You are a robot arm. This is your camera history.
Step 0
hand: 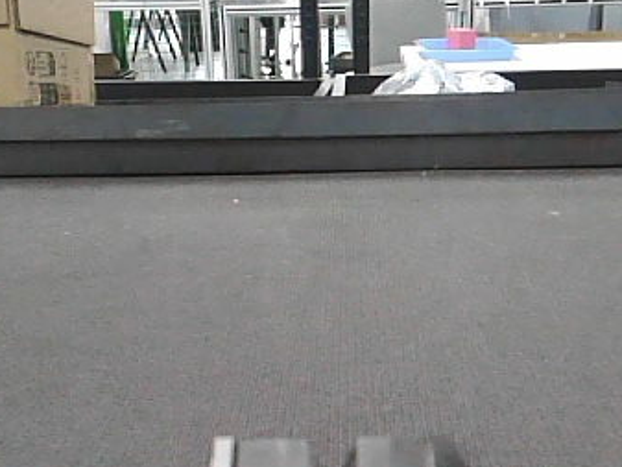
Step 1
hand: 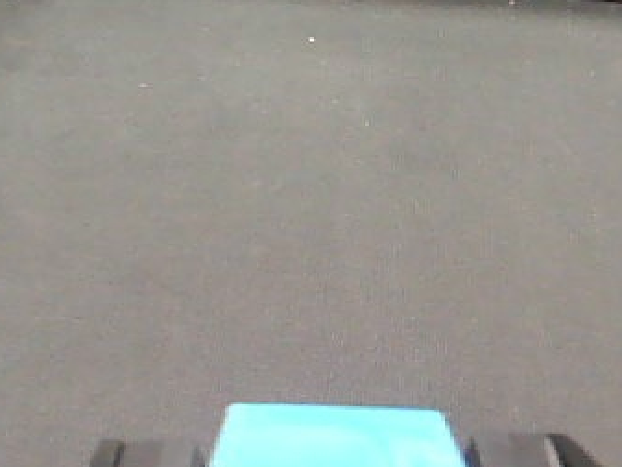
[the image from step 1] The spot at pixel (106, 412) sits twenty-one inches from the camera.
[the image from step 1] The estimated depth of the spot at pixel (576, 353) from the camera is twenty-three inches.
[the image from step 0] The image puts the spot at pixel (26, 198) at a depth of thirty-eight inches.
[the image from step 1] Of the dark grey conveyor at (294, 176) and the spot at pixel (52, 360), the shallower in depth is the spot at pixel (52, 360).
